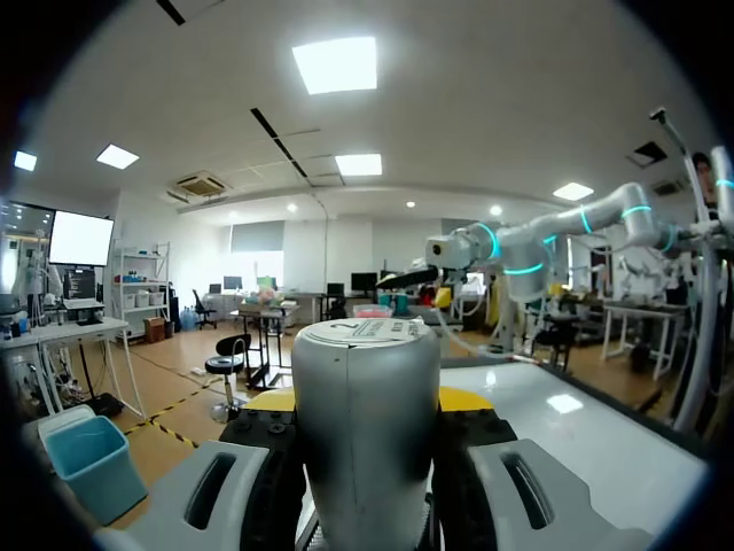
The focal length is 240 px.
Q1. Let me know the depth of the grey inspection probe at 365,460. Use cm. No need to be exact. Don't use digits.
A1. Six centimetres

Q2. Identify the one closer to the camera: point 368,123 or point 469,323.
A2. Point 368,123

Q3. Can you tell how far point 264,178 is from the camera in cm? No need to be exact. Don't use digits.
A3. Three hundred thirty-one centimetres

